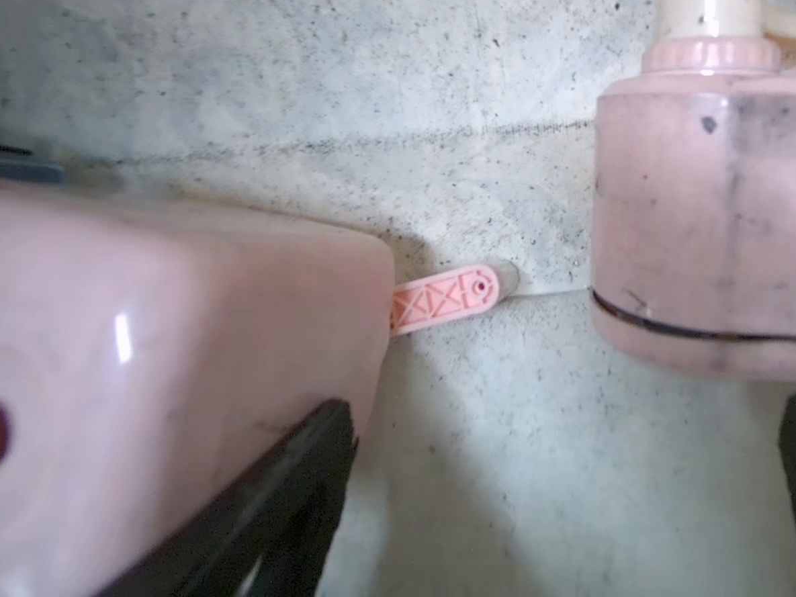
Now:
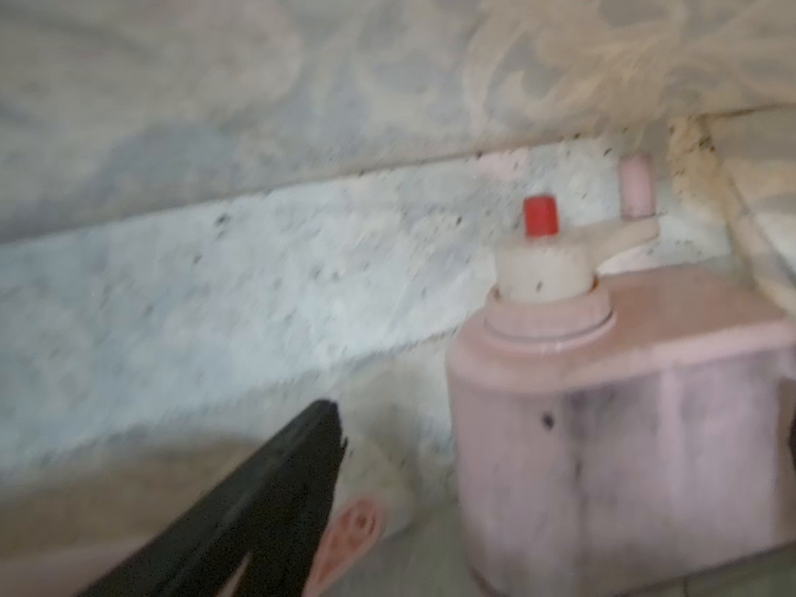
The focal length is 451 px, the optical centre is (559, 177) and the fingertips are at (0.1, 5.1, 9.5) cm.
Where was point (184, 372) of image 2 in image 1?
[365, 103]
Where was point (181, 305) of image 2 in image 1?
[368, 39]
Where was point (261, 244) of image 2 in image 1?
out of view
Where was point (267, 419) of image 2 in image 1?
[425, 166]
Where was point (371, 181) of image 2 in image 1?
out of view
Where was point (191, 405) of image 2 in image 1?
[367, 134]
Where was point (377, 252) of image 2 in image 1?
[536, 23]
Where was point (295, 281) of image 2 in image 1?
[462, 38]
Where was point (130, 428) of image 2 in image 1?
[321, 141]
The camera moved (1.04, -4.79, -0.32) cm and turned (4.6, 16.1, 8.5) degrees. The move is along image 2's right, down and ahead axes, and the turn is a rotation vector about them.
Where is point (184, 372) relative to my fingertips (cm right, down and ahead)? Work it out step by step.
In image 1: (365, 103)
Lens distortion: small, but non-square pixels can throw off triangulation
Estimated depth ≈ 12.4 cm
Right of the camera ≈ -10.3 cm
Down from the camera ≈ 5.0 cm
Offset = (right, down, depth) - fingertips = (-10.3, 5.0, 12.4) - (0.1, 5.1, 9.5) = (-10.4, -0.1, 2.9) cm
Between the fingers? no
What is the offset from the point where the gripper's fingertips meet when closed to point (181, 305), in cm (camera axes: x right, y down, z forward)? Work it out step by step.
In image 1: (368, 39)
Lens distortion: small, but non-square pixels can throw off triangulation
Estimated depth ≈ 12.5 cm
Right of the camera ≈ -10.5 cm
Down from the camera ≈ 3.3 cm
Offset = (right, down, depth) - fingertips = (-10.5, 3.3, 12.5) - (0.1, 5.1, 9.5) = (-10.6, -1.8, 3.0) cm
Between the fingers? no
